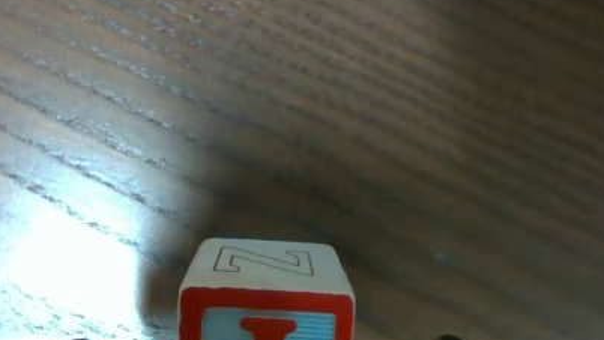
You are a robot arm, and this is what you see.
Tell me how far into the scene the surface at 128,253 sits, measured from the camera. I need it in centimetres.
11.0
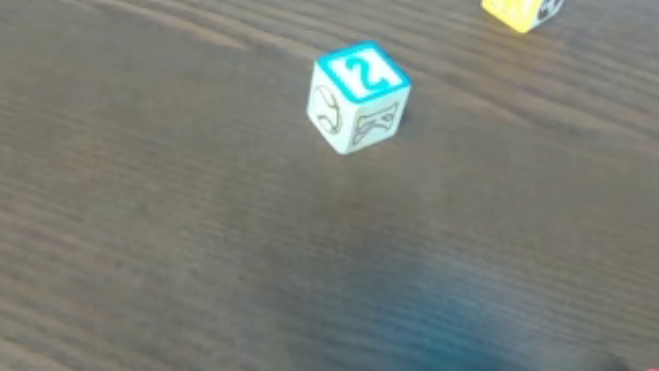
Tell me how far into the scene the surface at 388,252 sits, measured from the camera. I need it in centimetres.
25.2
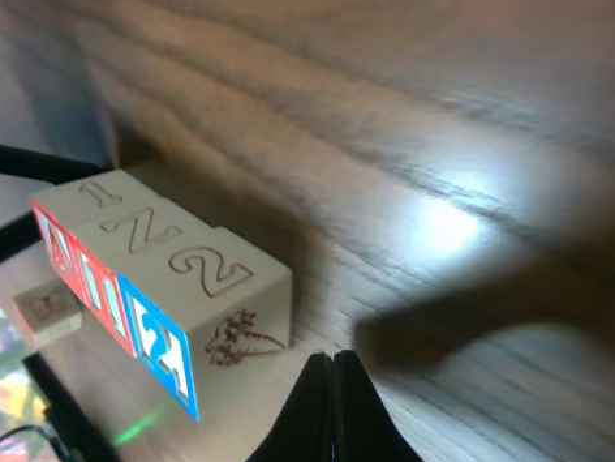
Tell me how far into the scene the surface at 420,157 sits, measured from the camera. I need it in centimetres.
6.7
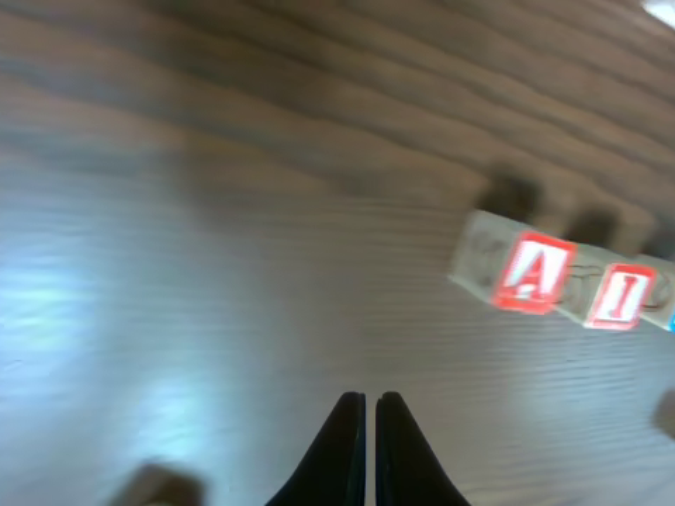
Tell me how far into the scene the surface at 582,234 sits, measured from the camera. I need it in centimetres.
20.7
